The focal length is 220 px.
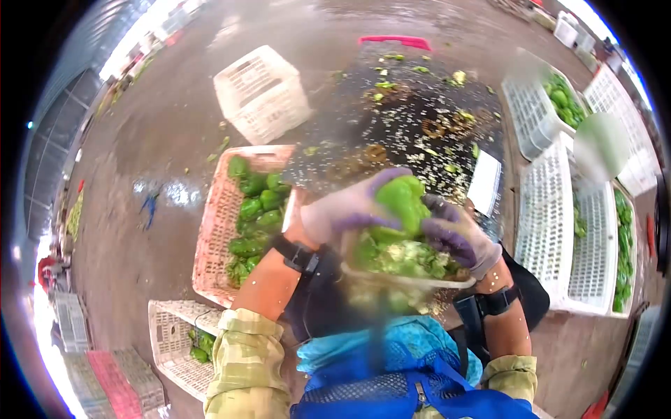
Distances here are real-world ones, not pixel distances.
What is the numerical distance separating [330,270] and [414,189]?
0.554ft

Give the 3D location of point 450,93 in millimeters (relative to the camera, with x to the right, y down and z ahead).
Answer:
(371, -451, 571)

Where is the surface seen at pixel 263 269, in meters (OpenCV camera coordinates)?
(-0.098, 0.058, 0.252)

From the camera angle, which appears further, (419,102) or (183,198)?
(183,198)

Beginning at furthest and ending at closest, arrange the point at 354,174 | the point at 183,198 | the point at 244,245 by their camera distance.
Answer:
the point at 183,198
the point at 244,245
the point at 354,174

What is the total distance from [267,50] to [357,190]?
112.0 centimetres

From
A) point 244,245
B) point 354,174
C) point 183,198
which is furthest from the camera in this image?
point 183,198

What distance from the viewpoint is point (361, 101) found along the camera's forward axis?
1.937 ft

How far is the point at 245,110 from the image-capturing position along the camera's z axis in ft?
2.45

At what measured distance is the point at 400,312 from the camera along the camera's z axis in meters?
0.73

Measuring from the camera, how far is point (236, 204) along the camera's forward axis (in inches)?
31.32

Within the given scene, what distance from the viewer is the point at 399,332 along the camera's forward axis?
1.213 feet

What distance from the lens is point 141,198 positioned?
100.8 centimetres

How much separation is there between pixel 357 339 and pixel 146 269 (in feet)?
4.48

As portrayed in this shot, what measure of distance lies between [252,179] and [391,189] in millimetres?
635

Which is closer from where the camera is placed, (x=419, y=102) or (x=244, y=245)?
(x=419, y=102)

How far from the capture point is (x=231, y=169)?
69.8 cm

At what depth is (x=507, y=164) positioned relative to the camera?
744 millimetres

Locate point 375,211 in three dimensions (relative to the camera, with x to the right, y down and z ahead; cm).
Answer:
(4.2, -1.6, 27.3)

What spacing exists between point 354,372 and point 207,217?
0.65 meters

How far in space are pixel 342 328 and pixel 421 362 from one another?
0.23 m

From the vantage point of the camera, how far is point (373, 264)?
610 millimetres
